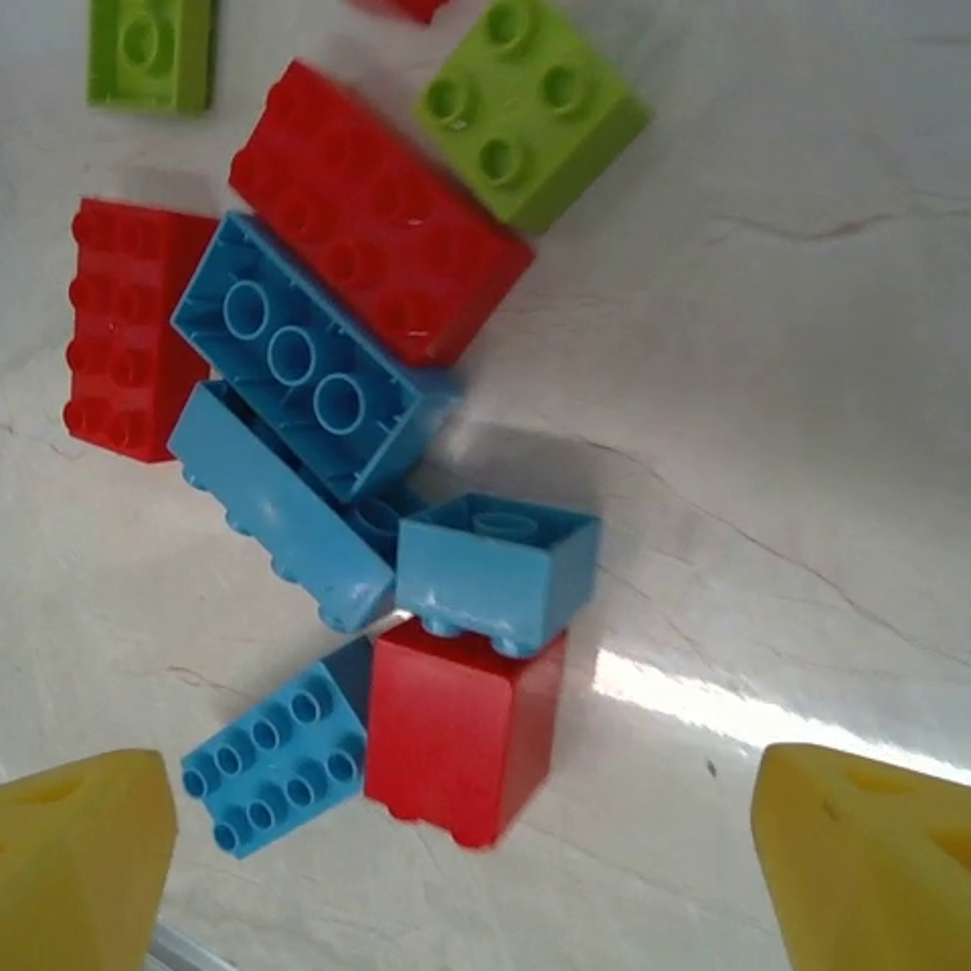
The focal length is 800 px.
Question: Scanning the image like a line of Arabic text, which would you come to first, the lime green lego located at (526, 110) or the blue brick located at (357, 413)?
Answer: The lime green lego

Question: Which direction, right or left from the camera's perspective, does the blue brick located at (357, 413) travel if someone pushes it directly away from the lime green lego located at (526, 110)?
Answer: Left

